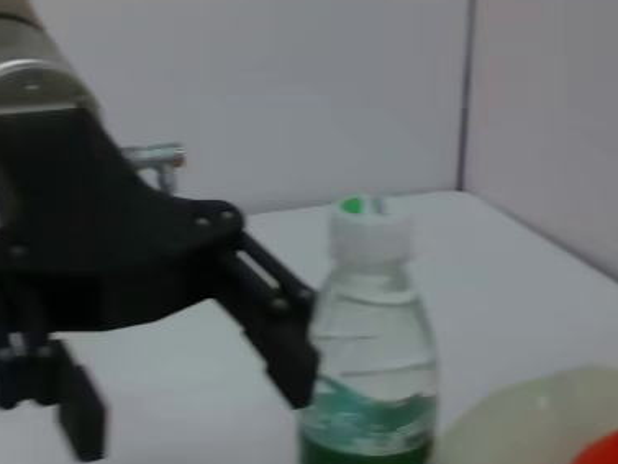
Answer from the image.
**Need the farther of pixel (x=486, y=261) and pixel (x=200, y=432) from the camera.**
Pixel (x=486, y=261)

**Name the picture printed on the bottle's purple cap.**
The cap isn't purple; it's white and green.

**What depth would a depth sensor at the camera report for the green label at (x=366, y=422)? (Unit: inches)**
15.7 inches

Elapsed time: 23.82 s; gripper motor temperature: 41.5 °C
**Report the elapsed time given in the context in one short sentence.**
The elapsed time is 23.82 s.

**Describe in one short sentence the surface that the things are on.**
They are on a plain white surface.

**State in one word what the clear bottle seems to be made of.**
Plastic

